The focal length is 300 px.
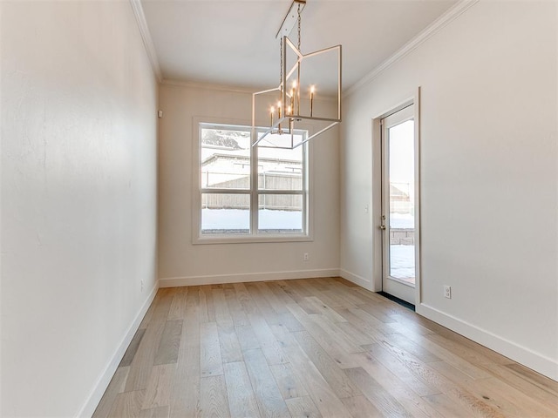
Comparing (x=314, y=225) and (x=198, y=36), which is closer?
(x=198, y=36)

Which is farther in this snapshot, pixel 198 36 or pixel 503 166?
pixel 198 36

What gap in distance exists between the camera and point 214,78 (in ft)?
13.0

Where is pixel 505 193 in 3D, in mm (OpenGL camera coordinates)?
(1684, 114, -2207)

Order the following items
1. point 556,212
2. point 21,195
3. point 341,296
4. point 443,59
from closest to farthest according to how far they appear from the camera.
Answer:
point 21,195, point 556,212, point 443,59, point 341,296

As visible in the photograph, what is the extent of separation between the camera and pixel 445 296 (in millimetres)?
2725

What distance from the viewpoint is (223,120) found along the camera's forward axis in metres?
4.26

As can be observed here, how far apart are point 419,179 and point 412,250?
828 mm

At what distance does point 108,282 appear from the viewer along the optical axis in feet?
6.09

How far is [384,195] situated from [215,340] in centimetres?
268

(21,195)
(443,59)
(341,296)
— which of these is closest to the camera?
(21,195)

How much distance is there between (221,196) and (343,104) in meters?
2.37

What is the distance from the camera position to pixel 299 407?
63.4 inches

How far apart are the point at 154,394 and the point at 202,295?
194cm

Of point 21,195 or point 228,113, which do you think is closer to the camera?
point 21,195

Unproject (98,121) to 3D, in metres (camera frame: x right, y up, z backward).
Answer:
(-1.02, 0.49, -1.67)

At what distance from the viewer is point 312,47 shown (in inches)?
126

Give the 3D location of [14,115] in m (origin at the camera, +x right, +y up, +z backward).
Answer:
(-0.84, 0.30, -0.94)

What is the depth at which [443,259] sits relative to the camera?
9.07 ft

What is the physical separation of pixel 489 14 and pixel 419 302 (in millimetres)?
2592

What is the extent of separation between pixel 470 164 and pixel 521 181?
0.45m

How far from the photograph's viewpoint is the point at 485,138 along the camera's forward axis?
7.77 feet

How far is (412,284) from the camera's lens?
336 cm
